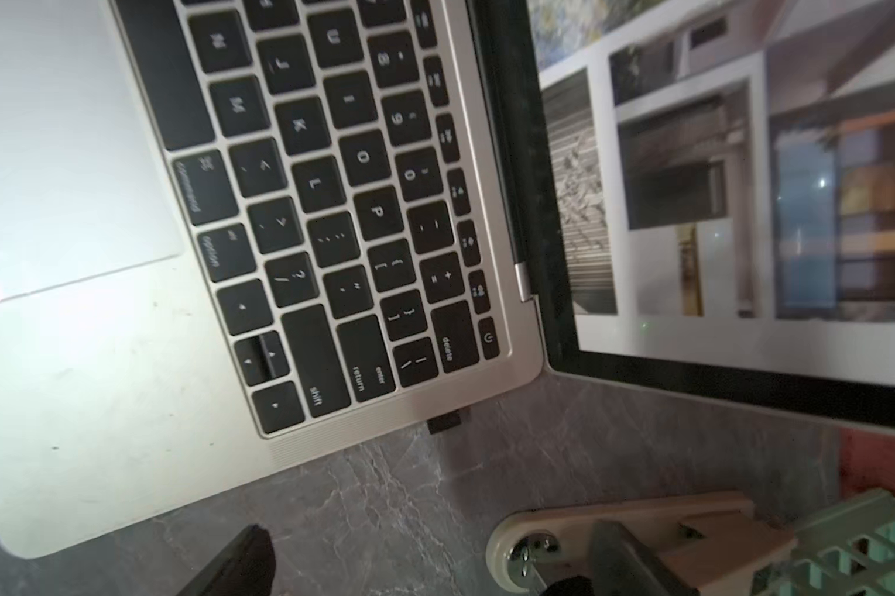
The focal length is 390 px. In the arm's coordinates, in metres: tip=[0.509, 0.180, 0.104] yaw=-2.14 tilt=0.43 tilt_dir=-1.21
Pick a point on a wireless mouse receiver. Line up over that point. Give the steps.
Wireless mouse receiver: pixel (447, 420)
Where the gripper would land: (384, 432)
Gap right in the image: about 0.029 m
Gap up in the image: about 0.002 m
Image right, in the arm's axes = (cos(yaw), sin(yaw)) = (cos(-2.14), sin(-2.14)) = (-0.539, -0.842)
Image up, in the arm's axes = (-sin(yaw), cos(yaw)) = (0.842, -0.539)
Move = gap right * image right + gap up * image up = 0.029 * (-0.539, -0.842) + 0.002 * (0.842, -0.539) = (-0.014, -0.025) m
New position = tip + move = (0.509, 0.180) + (-0.014, -0.025) = (0.495, 0.155) m
Distance to move = sqrt((-0.014)^2 + (-0.025)^2) = 0.029 m
Lined up already (within 0.02 m)? 0.029 >= 0.02, so no
